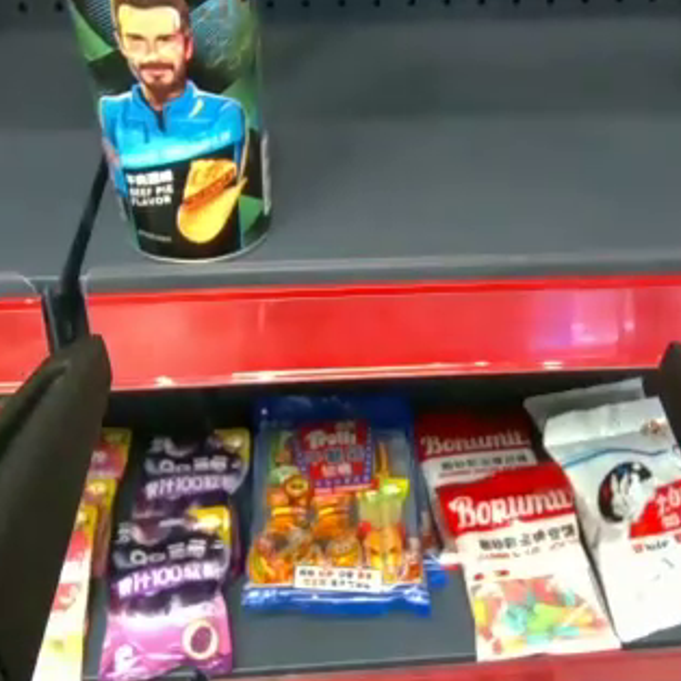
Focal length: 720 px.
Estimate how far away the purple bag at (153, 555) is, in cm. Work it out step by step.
Real size ≈ 10.8 cm
Opposite edges: (111, 552), (230, 563)
Apparent size = √((230 - 111)² + (563 - 552)²) = 120 px
Distance = focal length × real size / apparent size = 720 × 10.8 / 120 = 64.8 cm
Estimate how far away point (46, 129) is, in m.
0.379
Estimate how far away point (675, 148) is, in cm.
36.8
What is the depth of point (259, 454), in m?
0.690
